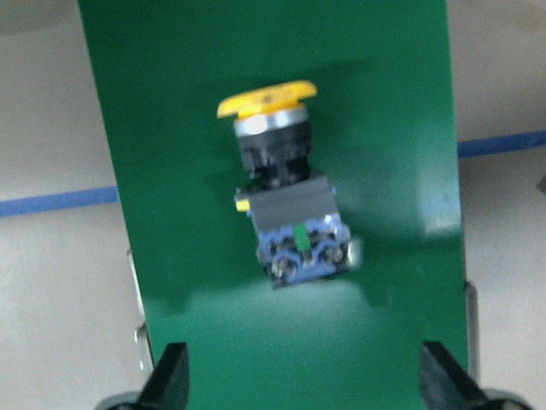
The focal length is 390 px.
- camera proximity the surface at 20,202 vs the surface at 354,182: the surface at 354,182
- camera depth of the surface at 312,254: 15.2 cm
- the surface at 20,202 ↔ the surface at 227,223 distance: 15.5 cm
- viewer distance to the surface at 269,298: 18.1 cm
- the surface at 312,254 distance from the surface at 364,172: 4.6 cm
- the surface at 287,309 camera range: 18.3 cm
- the surface at 227,223 depth from viewpoint: 17.5 cm
